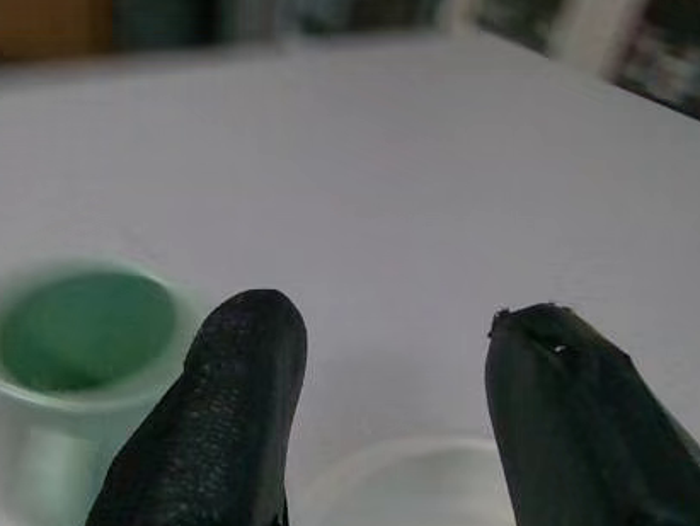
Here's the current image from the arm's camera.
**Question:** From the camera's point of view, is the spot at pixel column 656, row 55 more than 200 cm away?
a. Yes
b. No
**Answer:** b

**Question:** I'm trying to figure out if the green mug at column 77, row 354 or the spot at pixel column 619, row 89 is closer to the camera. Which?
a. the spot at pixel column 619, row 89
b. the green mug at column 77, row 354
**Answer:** b

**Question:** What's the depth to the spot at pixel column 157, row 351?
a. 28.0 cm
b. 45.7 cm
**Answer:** a

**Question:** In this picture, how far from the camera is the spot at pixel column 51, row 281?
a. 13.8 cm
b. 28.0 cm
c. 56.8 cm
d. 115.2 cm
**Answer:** b

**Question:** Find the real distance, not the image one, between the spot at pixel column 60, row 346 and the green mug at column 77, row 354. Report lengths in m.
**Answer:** 0.008 m.

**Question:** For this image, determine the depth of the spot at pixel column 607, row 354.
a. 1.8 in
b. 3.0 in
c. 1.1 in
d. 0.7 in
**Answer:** b

